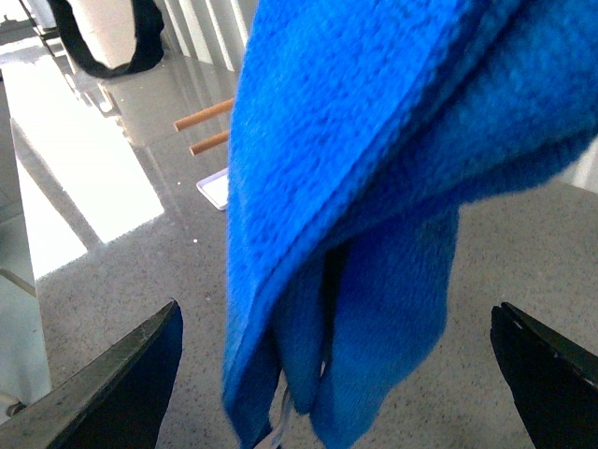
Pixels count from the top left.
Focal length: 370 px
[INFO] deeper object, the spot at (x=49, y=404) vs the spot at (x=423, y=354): spot at (x=423, y=354)
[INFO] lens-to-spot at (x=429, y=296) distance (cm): 8.8
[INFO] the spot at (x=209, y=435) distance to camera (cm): 34.1
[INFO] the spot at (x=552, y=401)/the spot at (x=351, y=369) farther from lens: spot at (x=351, y=369)
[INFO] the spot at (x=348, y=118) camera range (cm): 6.5
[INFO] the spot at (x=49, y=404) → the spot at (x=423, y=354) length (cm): 8.5
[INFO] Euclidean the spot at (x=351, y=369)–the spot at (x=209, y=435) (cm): 30.0
